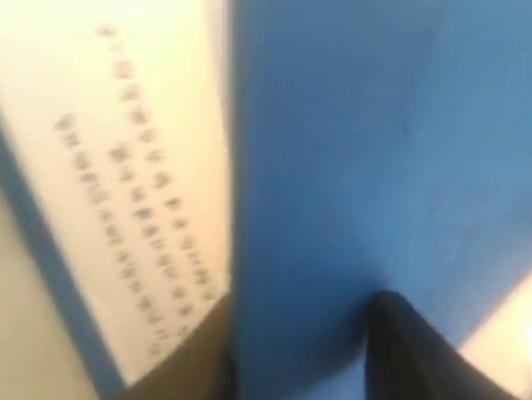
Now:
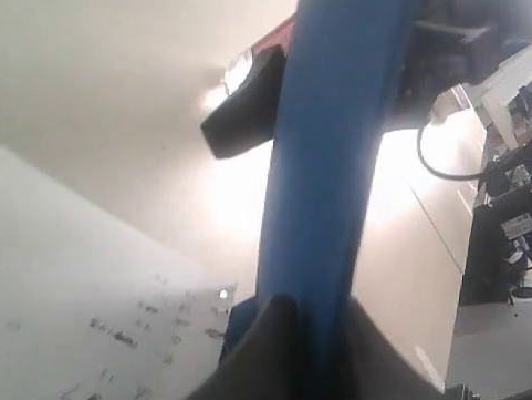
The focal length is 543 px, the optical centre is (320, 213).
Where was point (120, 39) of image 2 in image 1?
out of view
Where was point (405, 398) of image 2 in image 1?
on the gripper
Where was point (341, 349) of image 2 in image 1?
on the gripper
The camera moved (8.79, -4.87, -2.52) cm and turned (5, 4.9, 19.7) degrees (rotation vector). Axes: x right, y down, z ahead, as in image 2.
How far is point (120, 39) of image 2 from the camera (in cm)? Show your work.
Same point in image 1: out of view, so can't triangulate
Depth: about 38.7 cm
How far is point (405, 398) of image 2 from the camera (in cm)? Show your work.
Same point in image 1: it moves with the camera, so can't triangulate
Depth: about 7.6 cm
